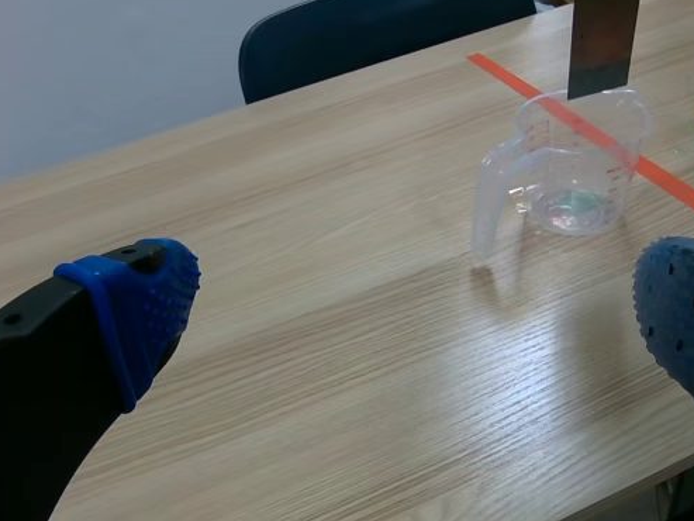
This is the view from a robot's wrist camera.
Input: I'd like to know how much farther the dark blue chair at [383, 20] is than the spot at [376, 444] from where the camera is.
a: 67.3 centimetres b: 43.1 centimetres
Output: b
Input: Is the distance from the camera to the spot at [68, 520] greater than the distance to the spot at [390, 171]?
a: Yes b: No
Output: b
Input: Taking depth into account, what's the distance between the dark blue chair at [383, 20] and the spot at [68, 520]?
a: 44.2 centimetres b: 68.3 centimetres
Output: b
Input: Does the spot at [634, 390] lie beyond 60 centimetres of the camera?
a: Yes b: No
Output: b
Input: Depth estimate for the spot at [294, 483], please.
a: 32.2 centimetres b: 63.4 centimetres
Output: a
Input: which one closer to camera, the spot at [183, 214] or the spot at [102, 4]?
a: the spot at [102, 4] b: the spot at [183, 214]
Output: b
